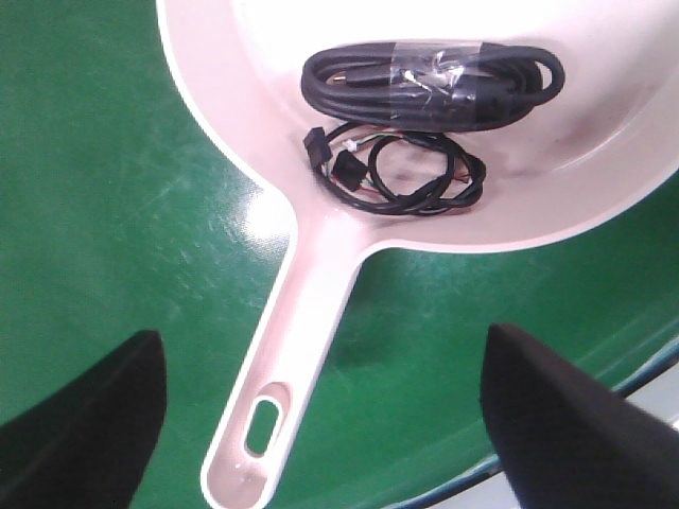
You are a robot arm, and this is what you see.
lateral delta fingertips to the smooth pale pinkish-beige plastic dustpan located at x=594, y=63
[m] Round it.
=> right by 0.11
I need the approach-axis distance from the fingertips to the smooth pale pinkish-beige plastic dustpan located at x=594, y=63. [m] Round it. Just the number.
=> 0.12
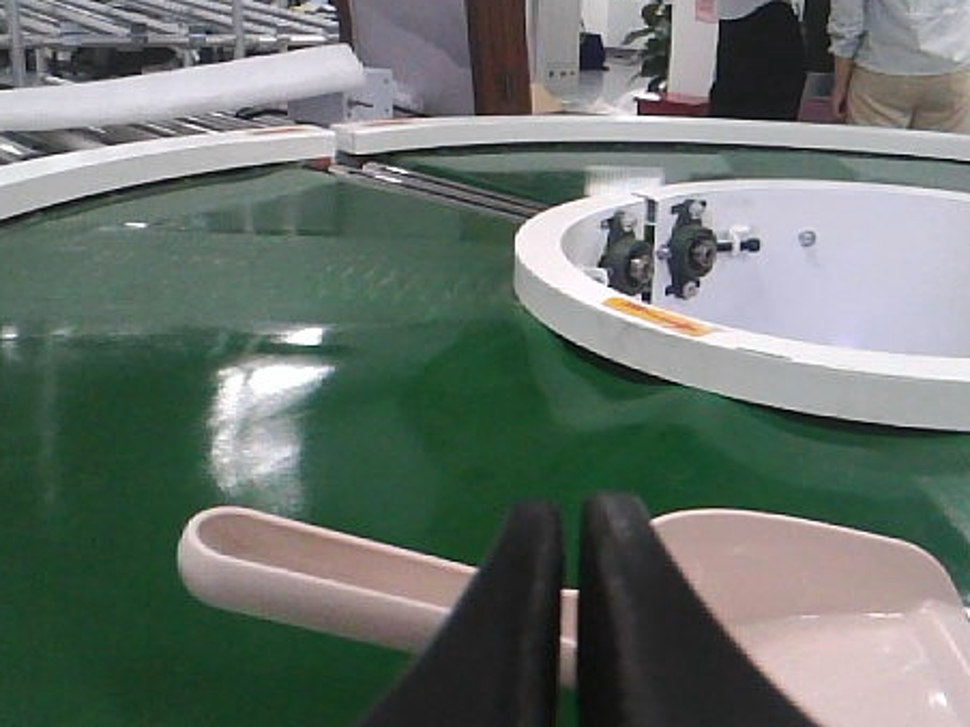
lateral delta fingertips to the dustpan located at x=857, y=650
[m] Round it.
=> right by 0.12
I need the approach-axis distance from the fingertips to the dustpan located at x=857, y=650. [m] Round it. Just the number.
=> 0.23
